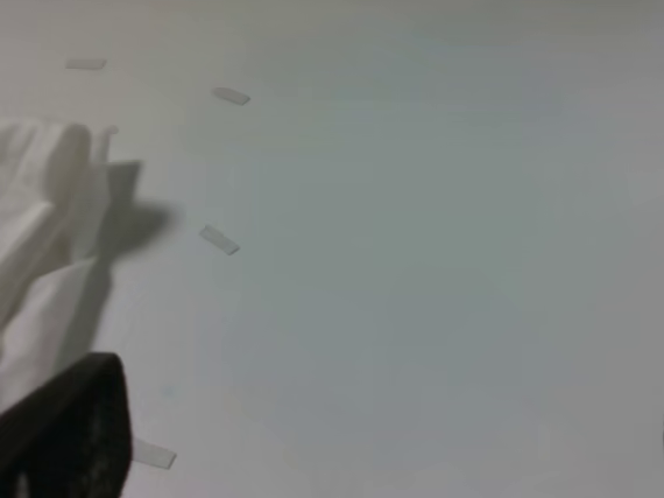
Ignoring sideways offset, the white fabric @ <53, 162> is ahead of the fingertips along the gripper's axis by 335 millimetres.
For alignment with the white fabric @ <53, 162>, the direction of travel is left.
